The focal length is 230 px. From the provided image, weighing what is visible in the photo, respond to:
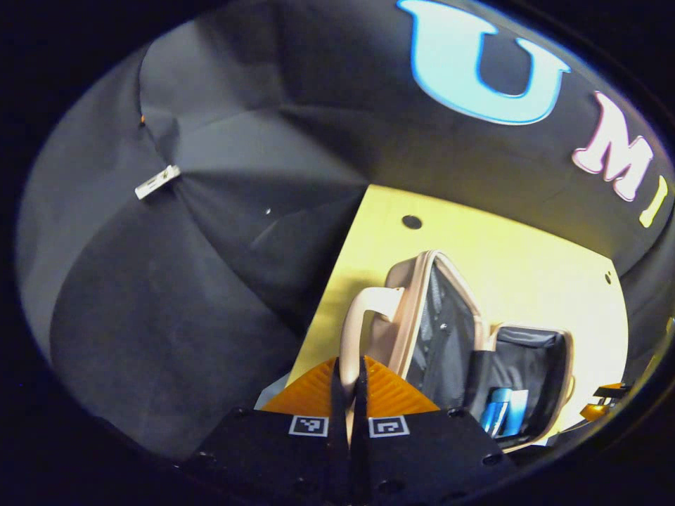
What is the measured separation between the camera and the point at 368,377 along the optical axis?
10.4cm

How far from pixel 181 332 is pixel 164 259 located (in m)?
0.174

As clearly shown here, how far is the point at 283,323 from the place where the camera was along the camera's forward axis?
643 millimetres

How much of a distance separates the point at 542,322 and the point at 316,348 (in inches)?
18.67

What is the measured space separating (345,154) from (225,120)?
0.944ft

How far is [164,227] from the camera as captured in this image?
31.0 centimetres

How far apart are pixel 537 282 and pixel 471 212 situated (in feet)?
0.926

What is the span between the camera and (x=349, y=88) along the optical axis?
1.028 ft

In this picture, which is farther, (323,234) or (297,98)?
(323,234)

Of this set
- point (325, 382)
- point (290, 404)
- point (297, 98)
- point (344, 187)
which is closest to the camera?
point (290, 404)

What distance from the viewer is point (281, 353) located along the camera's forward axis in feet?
2.196

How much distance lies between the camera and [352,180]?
1.859ft

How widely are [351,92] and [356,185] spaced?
0.973 ft

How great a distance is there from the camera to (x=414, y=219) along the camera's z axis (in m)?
0.507

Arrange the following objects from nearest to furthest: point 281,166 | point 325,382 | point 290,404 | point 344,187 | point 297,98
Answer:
point 290,404 < point 325,382 < point 297,98 < point 281,166 < point 344,187

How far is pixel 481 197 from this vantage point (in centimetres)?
48.2

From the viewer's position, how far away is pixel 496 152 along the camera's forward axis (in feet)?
1.139

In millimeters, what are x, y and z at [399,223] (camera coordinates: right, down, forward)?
(139, -77, 498)

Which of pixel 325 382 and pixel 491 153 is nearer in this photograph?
pixel 325 382

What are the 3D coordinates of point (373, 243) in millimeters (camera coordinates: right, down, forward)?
(72, -22, 454)

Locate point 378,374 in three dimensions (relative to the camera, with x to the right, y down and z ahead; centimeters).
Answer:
(2.1, 7.6, 10.8)

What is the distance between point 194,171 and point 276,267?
0.341 m
